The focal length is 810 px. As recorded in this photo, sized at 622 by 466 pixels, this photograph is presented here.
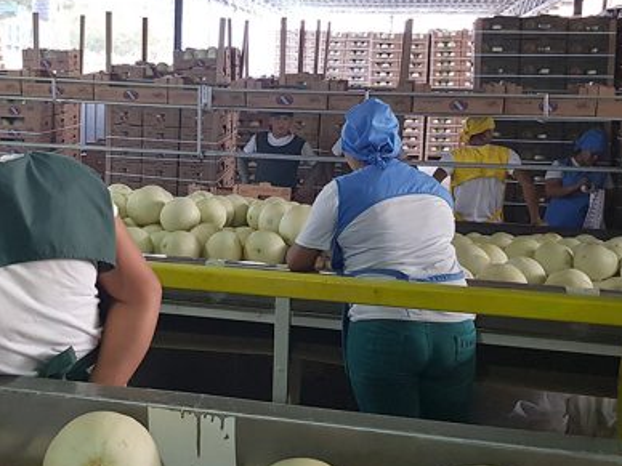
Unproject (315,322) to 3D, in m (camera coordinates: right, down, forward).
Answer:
(0.01, 0.31, 2.81)

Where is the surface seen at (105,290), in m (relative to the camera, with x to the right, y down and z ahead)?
(-0.39, 0.11, 1.49)

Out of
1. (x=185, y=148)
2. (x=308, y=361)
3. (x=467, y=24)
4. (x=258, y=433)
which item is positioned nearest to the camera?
(x=258, y=433)

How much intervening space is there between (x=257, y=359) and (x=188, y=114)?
4496mm

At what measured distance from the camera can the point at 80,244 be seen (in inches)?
52.3

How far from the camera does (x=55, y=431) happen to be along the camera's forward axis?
3.75ft

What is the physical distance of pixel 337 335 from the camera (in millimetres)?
2944

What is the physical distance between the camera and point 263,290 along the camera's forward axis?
2.44 metres

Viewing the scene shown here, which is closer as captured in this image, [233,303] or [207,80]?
[233,303]

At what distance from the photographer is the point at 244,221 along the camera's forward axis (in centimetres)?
365

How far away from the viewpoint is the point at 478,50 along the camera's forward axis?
8204 mm

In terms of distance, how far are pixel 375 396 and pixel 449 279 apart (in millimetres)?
435

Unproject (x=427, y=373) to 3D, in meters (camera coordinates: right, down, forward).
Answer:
(0.36, 0.45, 2.61)

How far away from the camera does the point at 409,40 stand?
618 cm

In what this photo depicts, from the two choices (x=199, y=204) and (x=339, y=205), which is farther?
(x=199, y=204)

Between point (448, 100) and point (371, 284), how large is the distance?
2.65 metres

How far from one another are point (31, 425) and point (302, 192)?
5714 millimetres

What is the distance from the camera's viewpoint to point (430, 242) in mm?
2550

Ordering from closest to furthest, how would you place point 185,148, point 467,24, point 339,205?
1. point 339,205
2. point 185,148
3. point 467,24

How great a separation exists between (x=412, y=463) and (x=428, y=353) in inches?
57.3

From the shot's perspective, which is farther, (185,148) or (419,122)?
(419,122)

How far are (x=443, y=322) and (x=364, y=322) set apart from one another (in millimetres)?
235

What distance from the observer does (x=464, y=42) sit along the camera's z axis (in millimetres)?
14650
